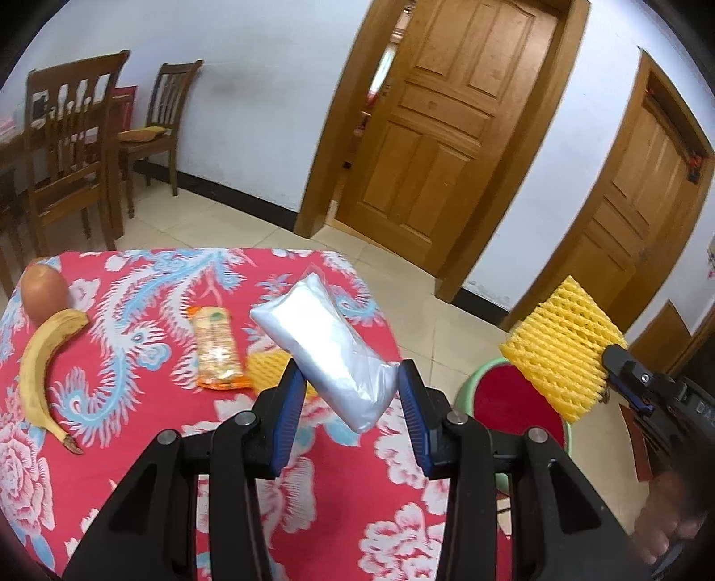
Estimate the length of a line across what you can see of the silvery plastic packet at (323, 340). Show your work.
True span ≈ 6.4 cm
Endpoints: (283, 295), (385, 409)
Span in the image = √((385 − 283)² + (409 − 295)²) = 153 px
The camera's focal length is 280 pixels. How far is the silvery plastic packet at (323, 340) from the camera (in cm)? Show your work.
Depth = focal length × true span ÷ span in the image = 280 × 6.4 ÷ 153 = 11.7 cm
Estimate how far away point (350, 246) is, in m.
1.606
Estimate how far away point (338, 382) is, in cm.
10.4
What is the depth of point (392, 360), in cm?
32.5
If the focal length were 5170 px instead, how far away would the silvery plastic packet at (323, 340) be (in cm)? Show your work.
Depth = focal length × true span ÷ span in the image = 5170 × 6.4 ÷ 153 = 216.3 cm
